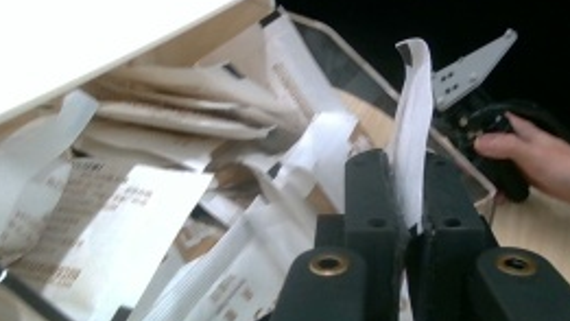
### Tell me the distance between the point at (81,173) and the lid @ (51,29).
[1] 3.8 cm
[2] 7.8 cm
[3] 5.5 cm
[4] 11.1 cm
1

### Tell me the distance between the point at (51,197) and the point at (169,147).
[1] 1.9 cm
[2] 4.1 cm
[3] 0.4 cm
[4] 0.9 cm
2

### Tell me the distance between the point at (33,79) and the point at (531,219).
[1] 47.3 cm
[2] 211.8 cm
[3] 22.4 cm
[4] 100.1 cm
1

### Tell me the distance between the point at (551,162) and the point at (512,138).
[1] 6.2 cm
[2] 13.5 cm
[3] 4.2 cm
[4] 9.2 cm
3

### I'd like the distance from the camera to the lid @ (51,29).
[1] 13.1 cm
[2] 19.6 cm
1

### Which is more close to camera, the point at (512,138) or the point at (169,147)?
[1] the point at (512,138)
[2] the point at (169,147)
2

### Which is the closer of the two, the point at (551,162) or the point at (81,173)?
[1] the point at (551,162)
[2] the point at (81,173)
2

### checking depth order, the point at (51,197) or the point at (531,219) nearer the camera?
[1] the point at (51,197)
[2] the point at (531,219)
1

